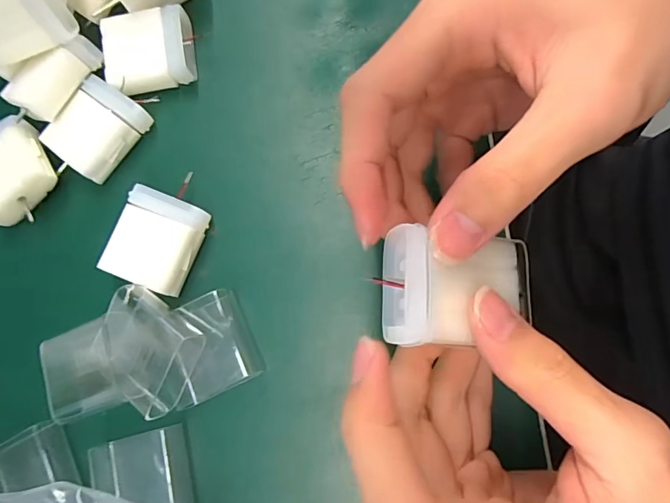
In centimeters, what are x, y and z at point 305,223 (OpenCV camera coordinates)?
(-1.5, -1.5, 23.6)

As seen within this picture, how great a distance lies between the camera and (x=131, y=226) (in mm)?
231

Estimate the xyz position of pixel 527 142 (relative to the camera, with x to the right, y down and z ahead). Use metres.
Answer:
(0.059, -0.034, 0.141)

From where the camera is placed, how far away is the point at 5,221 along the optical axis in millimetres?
247

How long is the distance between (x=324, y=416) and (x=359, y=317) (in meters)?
0.050

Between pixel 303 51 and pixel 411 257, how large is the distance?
0.511 feet

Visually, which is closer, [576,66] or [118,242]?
[576,66]

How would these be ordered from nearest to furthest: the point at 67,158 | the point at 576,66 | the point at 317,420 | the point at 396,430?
the point at 396,430
the point at 576,66
the point at 317,420
the point at 67,158

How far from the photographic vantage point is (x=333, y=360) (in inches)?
8.74

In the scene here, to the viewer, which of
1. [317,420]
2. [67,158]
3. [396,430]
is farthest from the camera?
[67,158]

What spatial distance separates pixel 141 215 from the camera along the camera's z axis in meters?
0.231

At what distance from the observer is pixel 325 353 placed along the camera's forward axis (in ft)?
0.735

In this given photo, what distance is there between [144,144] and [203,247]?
0.237 feet

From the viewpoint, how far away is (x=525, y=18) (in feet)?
0.479

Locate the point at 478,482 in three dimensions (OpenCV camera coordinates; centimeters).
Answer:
(4.9, 7.9, 15.6)

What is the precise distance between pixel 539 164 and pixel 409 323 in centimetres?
6.5

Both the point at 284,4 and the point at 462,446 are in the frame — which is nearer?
the point at 462,446

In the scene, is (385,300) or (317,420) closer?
(385,300)

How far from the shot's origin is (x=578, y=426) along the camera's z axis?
0.140 metres

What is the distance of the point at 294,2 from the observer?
266 millimetres

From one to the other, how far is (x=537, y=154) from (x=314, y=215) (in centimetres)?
12.1

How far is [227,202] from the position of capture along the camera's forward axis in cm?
24.3

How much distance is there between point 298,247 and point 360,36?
12.6 cm
